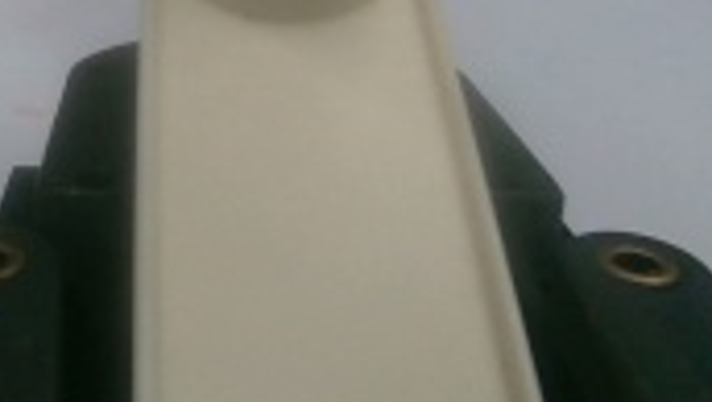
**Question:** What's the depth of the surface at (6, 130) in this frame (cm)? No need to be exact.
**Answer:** 22 cm

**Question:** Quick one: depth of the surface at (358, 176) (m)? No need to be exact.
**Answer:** 0.08 m

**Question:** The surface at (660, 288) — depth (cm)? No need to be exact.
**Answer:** 8 cm

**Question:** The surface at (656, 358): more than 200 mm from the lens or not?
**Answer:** No

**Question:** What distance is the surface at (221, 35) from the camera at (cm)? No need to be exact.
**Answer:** 9 cm

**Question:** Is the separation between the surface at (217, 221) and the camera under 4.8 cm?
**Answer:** No

